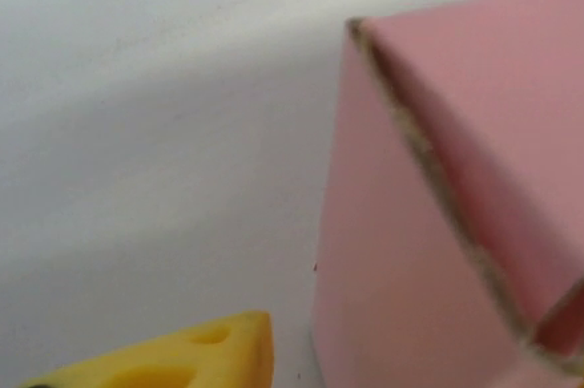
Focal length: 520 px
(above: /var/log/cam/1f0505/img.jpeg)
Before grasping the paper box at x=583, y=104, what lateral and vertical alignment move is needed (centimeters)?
2.2 cm to the right; 5.1 cm up
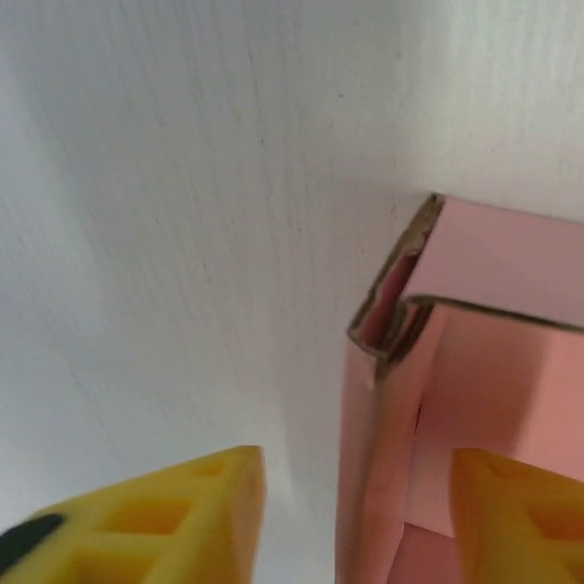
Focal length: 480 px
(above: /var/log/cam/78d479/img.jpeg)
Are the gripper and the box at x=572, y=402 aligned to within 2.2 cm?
no
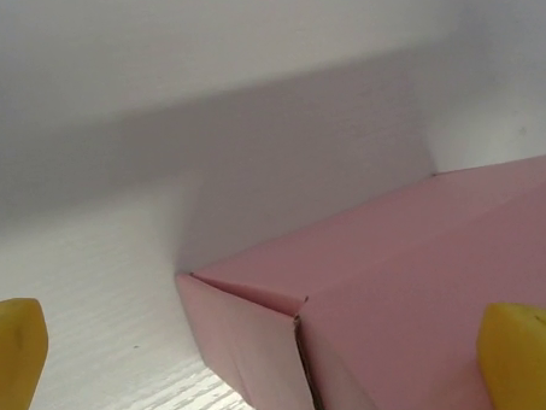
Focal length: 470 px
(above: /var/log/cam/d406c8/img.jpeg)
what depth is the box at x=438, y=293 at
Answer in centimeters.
10.9 cm
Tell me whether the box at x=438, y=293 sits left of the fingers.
no
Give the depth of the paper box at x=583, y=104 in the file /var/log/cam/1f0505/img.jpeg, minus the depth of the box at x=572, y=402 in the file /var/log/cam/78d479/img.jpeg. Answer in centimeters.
-3.8 cm
